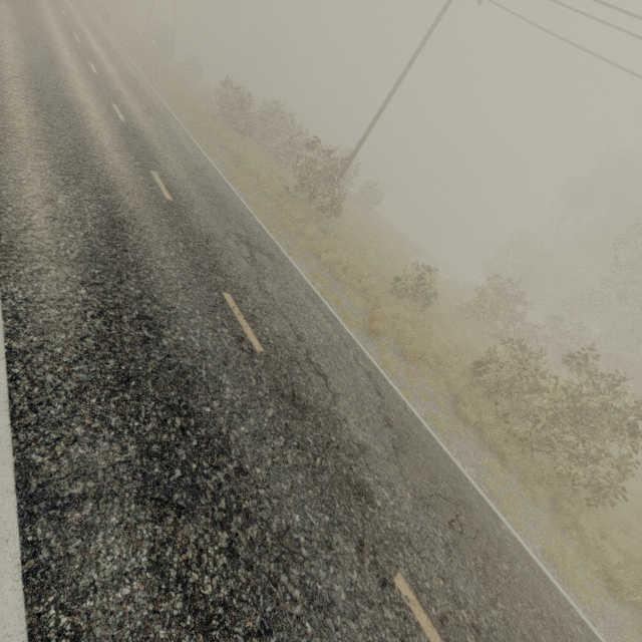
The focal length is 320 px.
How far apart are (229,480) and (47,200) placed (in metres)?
6.52

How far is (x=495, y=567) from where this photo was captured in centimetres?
543

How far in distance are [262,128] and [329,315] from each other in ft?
77.0

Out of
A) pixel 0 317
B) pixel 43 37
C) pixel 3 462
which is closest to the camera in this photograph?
pixel 3 462

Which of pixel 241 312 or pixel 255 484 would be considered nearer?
pixel 255 484

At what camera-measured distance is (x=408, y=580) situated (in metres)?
4.34

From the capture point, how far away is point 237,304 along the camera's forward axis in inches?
277

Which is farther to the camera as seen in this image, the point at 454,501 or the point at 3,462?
the point at 454,501

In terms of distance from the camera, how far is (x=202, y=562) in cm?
331

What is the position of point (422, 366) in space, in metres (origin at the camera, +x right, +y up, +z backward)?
(3.29, -1.48, -10.38)

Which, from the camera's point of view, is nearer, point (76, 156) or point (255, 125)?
point (76, 156)

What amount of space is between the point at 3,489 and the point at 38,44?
19219 millimetres

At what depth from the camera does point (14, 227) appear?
213 inches

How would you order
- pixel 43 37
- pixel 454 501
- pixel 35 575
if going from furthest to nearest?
pixel 43 37 > pixel 454 501 > pixel 35 575

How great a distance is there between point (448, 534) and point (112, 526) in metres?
5.01

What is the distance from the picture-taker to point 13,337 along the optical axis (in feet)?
13.3

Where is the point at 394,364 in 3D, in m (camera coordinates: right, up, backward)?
(2.21, -1.31, -9.62)

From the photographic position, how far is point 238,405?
5.00 metres

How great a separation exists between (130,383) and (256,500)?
89.8 inches

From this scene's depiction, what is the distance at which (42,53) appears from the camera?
1296cm

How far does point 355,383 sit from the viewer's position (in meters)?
7.32

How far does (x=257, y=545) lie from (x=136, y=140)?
42.5 feet

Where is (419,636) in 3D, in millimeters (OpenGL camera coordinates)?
(1192, -3806, -3873)
